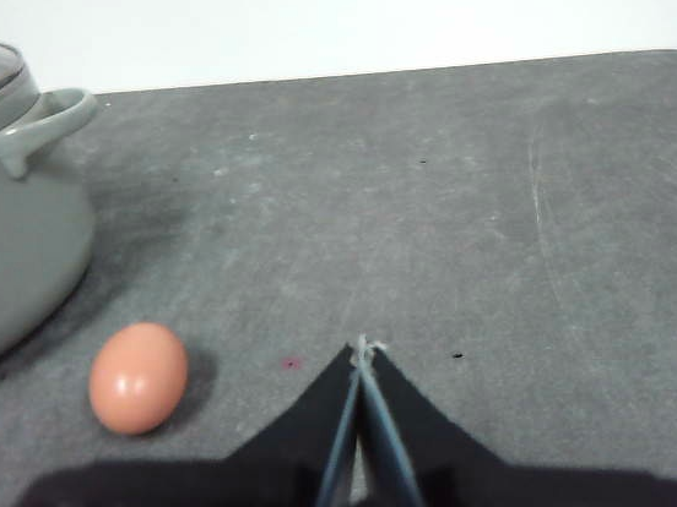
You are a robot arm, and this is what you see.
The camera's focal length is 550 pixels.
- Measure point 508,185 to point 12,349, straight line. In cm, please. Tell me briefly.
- Just about 35.9 cm.
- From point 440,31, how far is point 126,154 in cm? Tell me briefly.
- Around 40.2 cm.
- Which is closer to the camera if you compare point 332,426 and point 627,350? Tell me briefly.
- point 332,426
